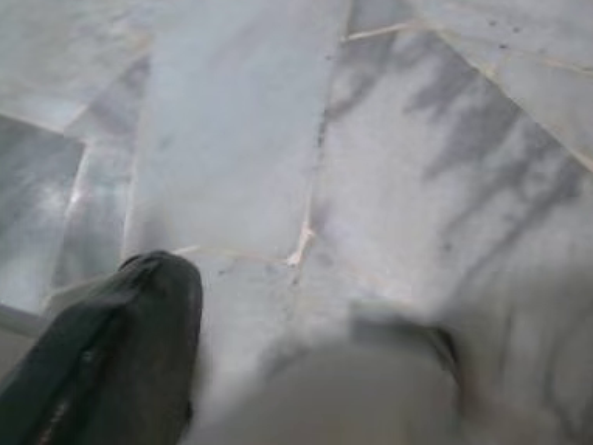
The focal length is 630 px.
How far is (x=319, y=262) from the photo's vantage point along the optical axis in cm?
63.2

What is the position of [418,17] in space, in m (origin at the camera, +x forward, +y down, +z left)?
(0.638, -0.210, -0.125)

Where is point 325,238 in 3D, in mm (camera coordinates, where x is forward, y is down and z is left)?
(633, 16, -30)

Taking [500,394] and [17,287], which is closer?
[500,394]

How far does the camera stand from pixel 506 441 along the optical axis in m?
0.564

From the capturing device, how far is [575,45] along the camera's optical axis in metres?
0.596

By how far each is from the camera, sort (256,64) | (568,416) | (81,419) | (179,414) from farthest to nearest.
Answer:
(256,64) > (568,416) > (179,414) > (81,419)

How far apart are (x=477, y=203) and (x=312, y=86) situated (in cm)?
20.9

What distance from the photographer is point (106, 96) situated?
2.346 feet

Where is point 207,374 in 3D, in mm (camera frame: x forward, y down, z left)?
(644, 154, 89)

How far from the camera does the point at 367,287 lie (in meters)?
0.617

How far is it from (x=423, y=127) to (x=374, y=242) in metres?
0.125

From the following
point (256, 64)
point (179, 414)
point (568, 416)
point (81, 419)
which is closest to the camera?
point (81, 419)

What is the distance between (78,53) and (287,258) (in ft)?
1.103

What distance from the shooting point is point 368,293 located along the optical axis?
0.615m

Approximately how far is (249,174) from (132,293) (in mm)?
583

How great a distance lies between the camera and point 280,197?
2.135 feet

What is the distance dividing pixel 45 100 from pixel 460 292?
50.2 centimetres

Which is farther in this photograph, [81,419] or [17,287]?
[17,287]

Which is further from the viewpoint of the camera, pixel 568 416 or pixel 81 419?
pixel 568 416

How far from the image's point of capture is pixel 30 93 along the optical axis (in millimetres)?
741

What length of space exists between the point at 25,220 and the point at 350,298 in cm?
37.2

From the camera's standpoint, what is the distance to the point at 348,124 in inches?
25.29
